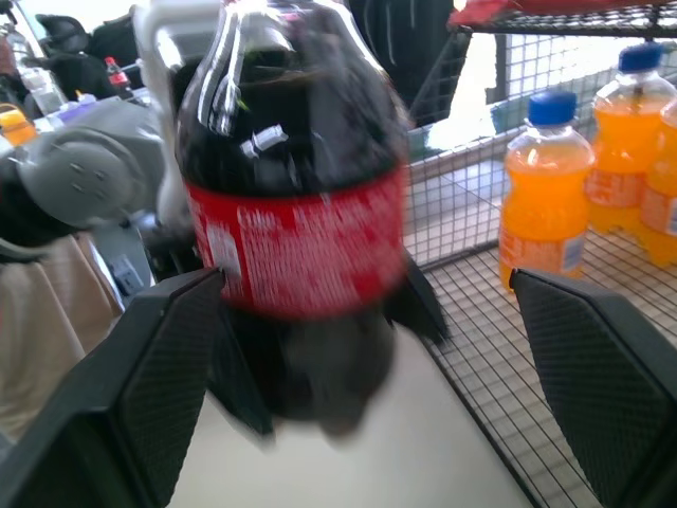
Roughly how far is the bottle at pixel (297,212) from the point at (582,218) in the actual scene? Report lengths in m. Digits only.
0.266

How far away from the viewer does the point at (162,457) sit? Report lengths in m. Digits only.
0.066

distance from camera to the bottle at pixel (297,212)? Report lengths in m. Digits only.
0.094

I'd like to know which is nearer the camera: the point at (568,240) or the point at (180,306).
point at (180,306)

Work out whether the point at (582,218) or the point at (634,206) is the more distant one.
point at (634,206)

